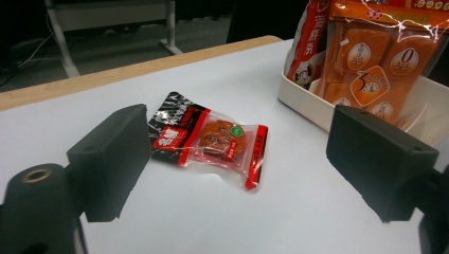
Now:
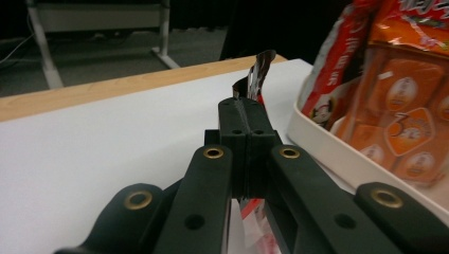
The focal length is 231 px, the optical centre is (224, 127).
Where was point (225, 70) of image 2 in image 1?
[225, 52]
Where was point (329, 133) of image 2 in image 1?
[307, 91]
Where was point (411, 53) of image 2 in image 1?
[362, 24]
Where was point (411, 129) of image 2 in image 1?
[371, 84]
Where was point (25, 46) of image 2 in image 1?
[45, 45]
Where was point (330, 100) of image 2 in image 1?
[309, 66]
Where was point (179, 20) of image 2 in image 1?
[185, 11]
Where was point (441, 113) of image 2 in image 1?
[393, 70]
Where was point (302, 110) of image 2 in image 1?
[287, 76]
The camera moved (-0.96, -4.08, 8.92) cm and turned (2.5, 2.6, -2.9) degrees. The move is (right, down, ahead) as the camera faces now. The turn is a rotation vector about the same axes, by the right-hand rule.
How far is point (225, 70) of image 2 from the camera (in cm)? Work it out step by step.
Match in image 1: (225, 52)
Lens distortion: small
Without the rotation = (225, 52) rotated by (-2.5, -2.6, 2.9) degrees = (218, 63)
Parallax in x = 218 − 225 = -7 px, too small to triangulate
Estimated depth ≈ 46.9 cm
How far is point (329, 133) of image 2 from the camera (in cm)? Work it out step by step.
Match in image 1: (307, 91)
Lens distortion: small
Without the rotation = (307, 91) rotated by (-2.5, -2.6, 2.9) degrees = (296, 106)
Parallax in x = 296 − 329 = -33 px
Pixels from centre = 296 − 224 = 72 px
Depth = (focal length × move right − pixels from centre × move ahead) / parallax = (231 × (-0.96) − 72 × 8.92) / (-33) = (-221.76 − 642.24) / (-33) = -864 / (-33) = 26.2 cm
